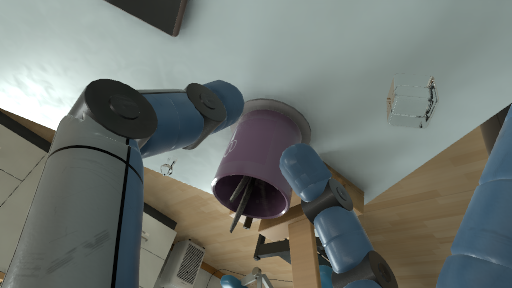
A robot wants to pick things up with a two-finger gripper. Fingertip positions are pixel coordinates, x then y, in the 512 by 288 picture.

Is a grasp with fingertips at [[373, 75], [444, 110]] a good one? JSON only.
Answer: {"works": true}

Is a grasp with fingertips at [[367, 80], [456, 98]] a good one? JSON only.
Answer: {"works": true}

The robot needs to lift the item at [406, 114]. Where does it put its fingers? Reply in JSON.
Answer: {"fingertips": [[377, 89], [442, 97]]}

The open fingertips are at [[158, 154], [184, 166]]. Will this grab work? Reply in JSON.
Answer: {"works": true}

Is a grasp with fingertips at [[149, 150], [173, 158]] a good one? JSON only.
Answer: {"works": false, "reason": "finger_hits_object"}

